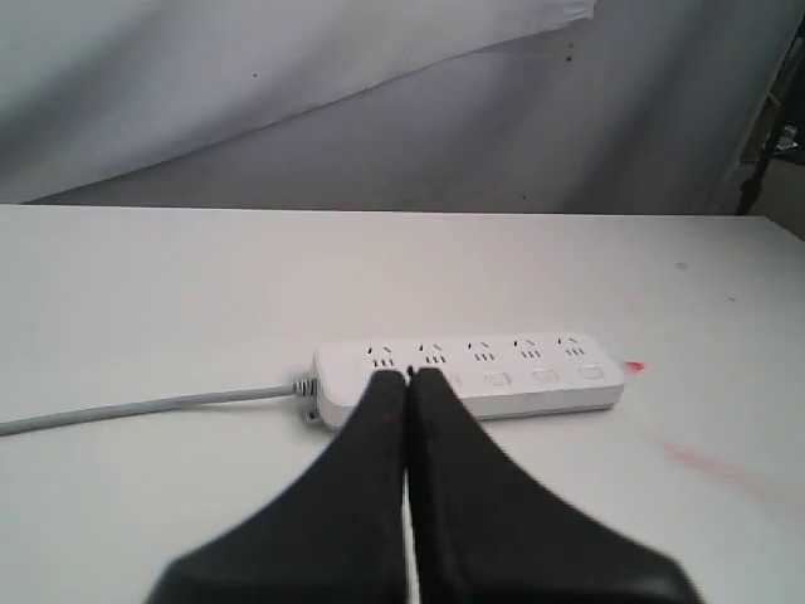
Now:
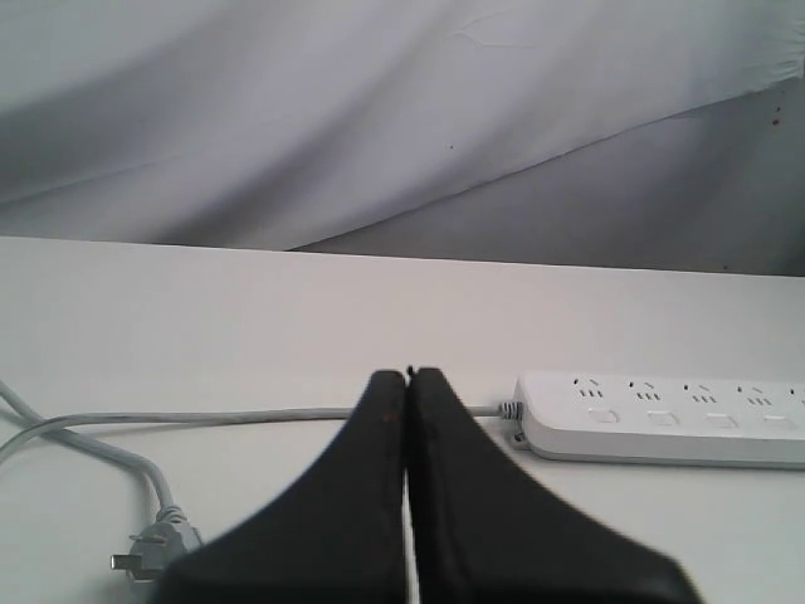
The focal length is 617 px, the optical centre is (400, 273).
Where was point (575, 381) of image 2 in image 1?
[369, 351]
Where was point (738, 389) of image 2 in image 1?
[514, 343]
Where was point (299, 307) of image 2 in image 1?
[72, 279]
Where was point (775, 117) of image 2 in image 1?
[568, 54]
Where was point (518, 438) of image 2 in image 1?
[313, 415]
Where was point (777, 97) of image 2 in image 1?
[571, 35]
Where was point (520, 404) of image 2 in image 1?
[314, 381]
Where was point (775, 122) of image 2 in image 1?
[568, 59]
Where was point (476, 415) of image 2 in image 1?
[269, 396]
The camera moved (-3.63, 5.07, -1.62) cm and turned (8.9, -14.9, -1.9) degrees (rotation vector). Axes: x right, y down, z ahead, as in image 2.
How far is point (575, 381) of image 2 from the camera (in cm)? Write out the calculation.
Match in image 1: (369, 351)
Lens distortion: small
Corrected for the turn = (369, 351) rotated by (-8.9, 14.9, 1.9) degrees = (529, 456)
Shift in y = 456 - 381 = 75 px
Pixels from centre = 456 - 273 = 183 px
Depth = (focal length · move down - pixels from centre · move ahead) / shift = (617 · 5.07 - 183 · (-1.62)) / 75 = (3128.19 - (-296.46)) / 75 = 3424.65 / 75 = 45.7 cm
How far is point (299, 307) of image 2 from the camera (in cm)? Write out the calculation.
Match in image 1: (72, 279)
Lens distortion: small
Corrected for the turn = (72, 279) rotated by (-8.9, 14.9, 1.9) degrees = (253, 364)
Shift in y = 364 - 307 = 57 px
Pixels from centre = 364 - 273 = 91 px
Depth = (focal length · move down - pixels from centre · move ahead) / shift = (617 · 5.07 - 91 · (-1.62)) / 57 = (3128.19 - (-147.42)) / 57 = 3275.61 / 57 = 57.5 cm
